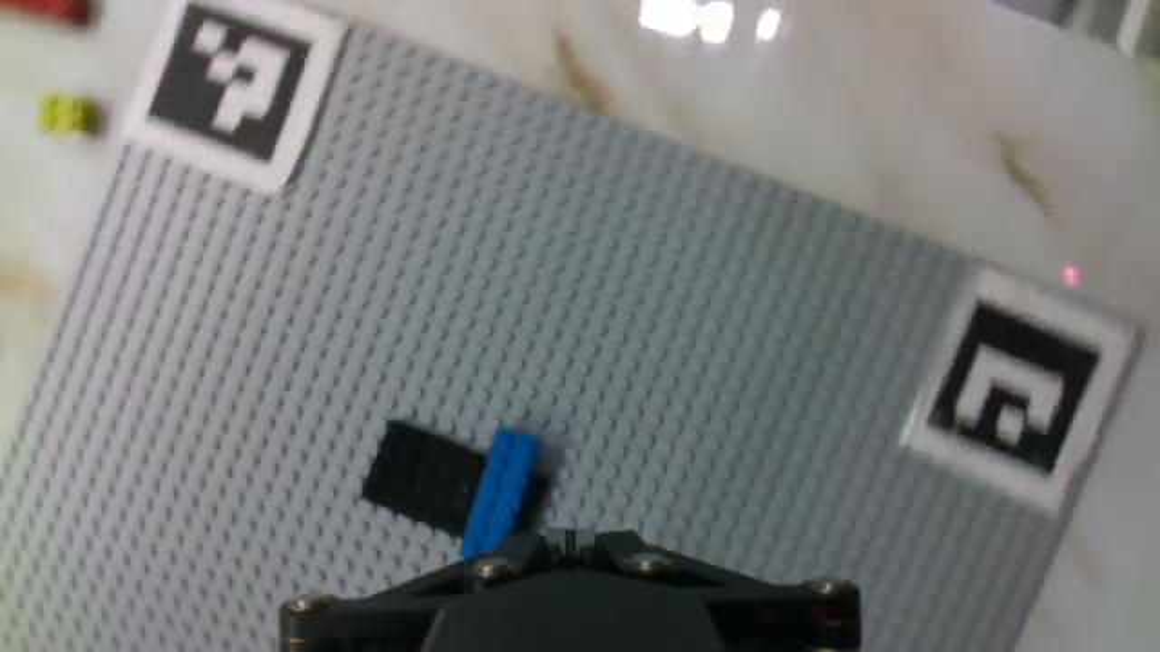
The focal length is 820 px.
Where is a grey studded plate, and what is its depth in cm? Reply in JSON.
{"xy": [513, 268], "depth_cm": 30.7}
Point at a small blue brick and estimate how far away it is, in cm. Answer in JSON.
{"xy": [513, 446], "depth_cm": 29.7}
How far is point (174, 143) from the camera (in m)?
0.309
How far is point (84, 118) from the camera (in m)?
0.305
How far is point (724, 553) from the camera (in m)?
0.307
